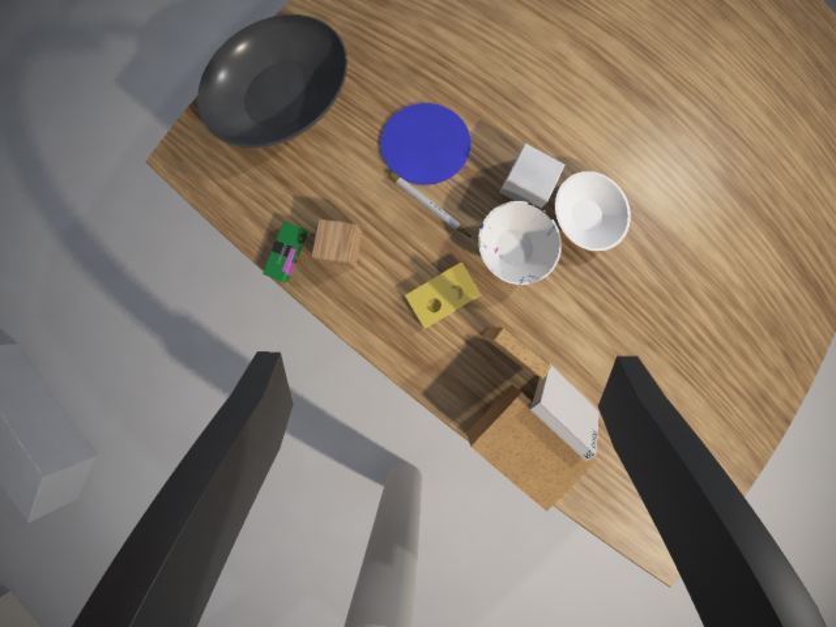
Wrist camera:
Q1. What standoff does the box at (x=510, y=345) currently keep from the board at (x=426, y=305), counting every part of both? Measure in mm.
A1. 32 millimetres

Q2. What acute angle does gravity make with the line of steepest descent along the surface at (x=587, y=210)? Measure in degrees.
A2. 90°

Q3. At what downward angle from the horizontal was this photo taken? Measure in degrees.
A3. 88°

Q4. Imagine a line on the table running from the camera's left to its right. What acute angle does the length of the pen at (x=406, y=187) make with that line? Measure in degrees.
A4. 39°

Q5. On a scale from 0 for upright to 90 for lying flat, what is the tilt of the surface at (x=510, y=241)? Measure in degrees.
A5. 90°

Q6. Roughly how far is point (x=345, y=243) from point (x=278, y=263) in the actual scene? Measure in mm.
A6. 79 millimetres

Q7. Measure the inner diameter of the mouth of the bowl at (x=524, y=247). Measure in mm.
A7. 77 millimetres

